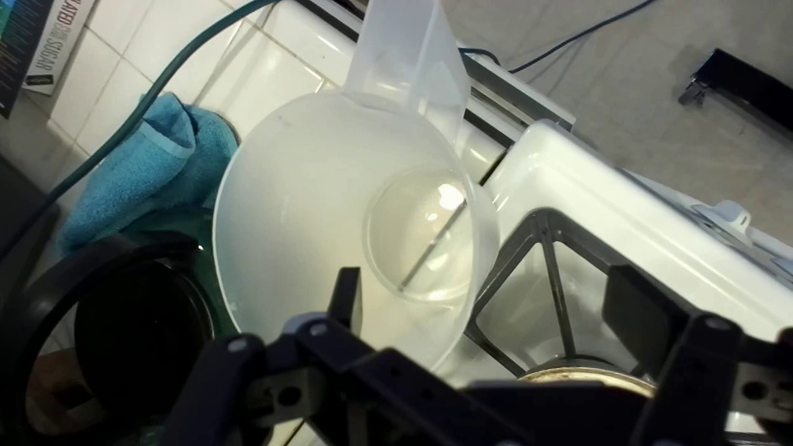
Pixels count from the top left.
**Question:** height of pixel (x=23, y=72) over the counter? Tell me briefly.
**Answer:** Relative to the counter, the height of pixel (x=23, y=72) is 1.5 inches.

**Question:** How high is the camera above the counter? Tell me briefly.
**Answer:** The camera is 14.5 inches above the counter.

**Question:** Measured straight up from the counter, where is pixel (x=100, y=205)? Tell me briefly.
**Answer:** Relative to the counter, the height of pixel (x=100, y=205) is 3.5 inches.

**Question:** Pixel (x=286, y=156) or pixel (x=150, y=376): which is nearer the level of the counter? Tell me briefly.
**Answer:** The one that's lower is pixel (x=150, y=376).

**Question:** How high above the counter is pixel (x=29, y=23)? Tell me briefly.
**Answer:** Relative to the counter, the height of pixel (x=29, y=23) is 1.8 inches.

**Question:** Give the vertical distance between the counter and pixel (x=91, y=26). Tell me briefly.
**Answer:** Pixel (x=91, y=26) is 0.0 inches above the counter.

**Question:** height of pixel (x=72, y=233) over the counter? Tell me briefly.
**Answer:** Measured up from the counter, pixel (x=72, y=233) is at 3.8 inches.

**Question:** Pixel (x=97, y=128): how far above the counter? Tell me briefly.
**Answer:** Pixel (x=97, y=128) is 0.0 inches above the counter.

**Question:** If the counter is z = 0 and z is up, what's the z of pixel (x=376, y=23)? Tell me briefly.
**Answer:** Pixel (x=376, y=23) is 7.8 inches above the counter.

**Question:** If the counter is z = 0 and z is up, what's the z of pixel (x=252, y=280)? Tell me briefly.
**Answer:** Measured up from the counter, pixel (x=252, y=280) is at 6.7 inches.

